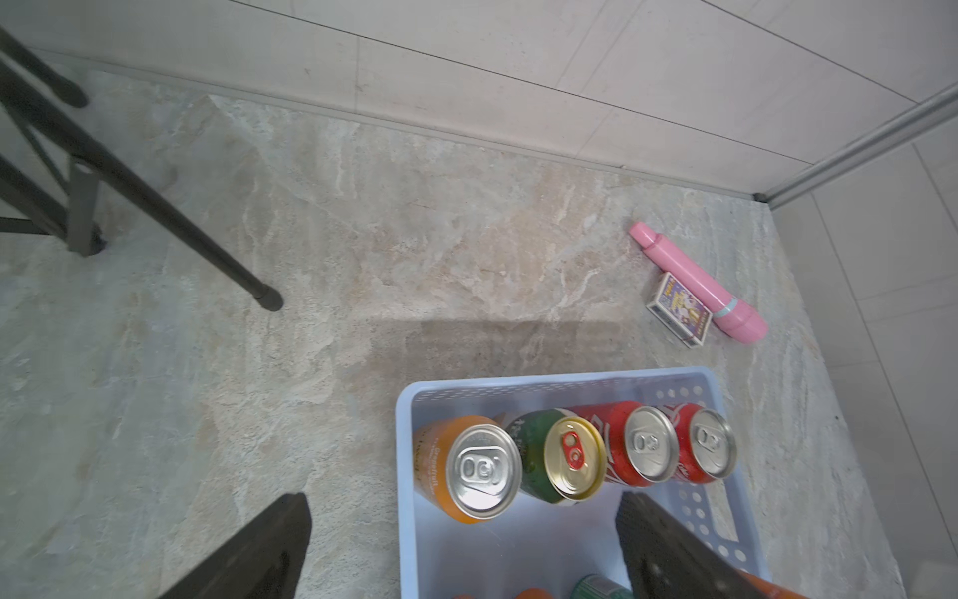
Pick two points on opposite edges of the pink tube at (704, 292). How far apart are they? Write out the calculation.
True size ≈ 22.9 cm
Endpoints: (629, 231), (761, 338)
Size in the image = √((761 - 629)² + (338 - 231)²) = 170 px
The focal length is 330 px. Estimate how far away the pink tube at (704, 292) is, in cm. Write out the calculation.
Distance from the camera = focal length · true size / size in the image = 330 · 22.9 / 170 = 44.5 cm
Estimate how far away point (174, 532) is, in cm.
24.3
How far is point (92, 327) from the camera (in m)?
0.259
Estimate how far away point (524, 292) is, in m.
0.399
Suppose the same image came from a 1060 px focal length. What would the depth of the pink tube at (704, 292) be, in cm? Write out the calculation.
Distance from the camera = focal length · true size / size in the image = 1060 · 22.9 / 170 = 142.8 cm
